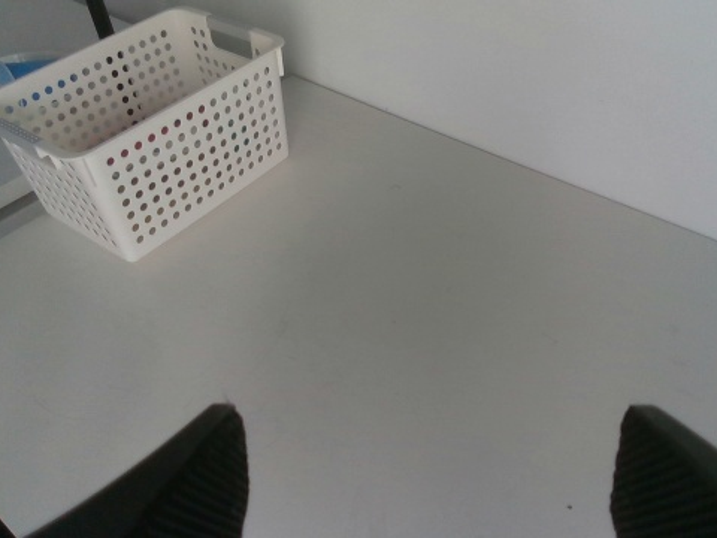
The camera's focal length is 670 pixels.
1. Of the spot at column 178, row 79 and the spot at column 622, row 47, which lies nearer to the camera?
the spot at column 622, row 47
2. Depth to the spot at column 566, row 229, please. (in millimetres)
701 millimetres
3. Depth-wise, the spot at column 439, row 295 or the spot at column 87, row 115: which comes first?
the spot at column 439, row 295
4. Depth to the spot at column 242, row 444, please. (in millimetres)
118 millimetres
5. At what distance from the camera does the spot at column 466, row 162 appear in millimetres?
798 millimetres
